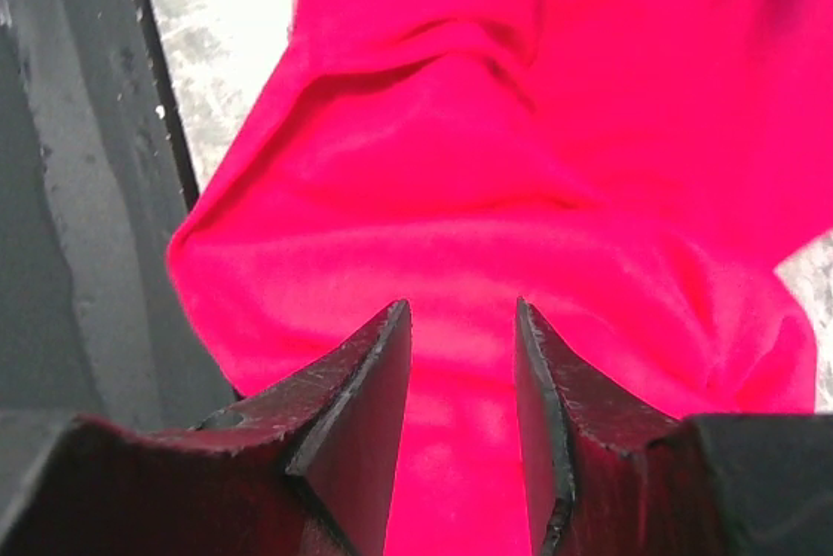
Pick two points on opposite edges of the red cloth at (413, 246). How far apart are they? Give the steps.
Physical size ~ 30.8 cm
Opposite edges: (171, 246), (798, 246)
Size in pixels = 798 - 171 = 627 px
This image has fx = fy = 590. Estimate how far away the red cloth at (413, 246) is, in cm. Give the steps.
Depth = focal length * physical size / size in pixels = 590 * 30.8 / 627 = 29.0 cm
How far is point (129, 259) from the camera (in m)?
0.288
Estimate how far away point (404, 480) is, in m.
0.282
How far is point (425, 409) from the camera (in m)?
0.280
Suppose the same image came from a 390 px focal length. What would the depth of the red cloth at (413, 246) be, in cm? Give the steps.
Depth = focal length * physical size / size in pixels = 390 * 30.8 / 627 = 19.2 cm
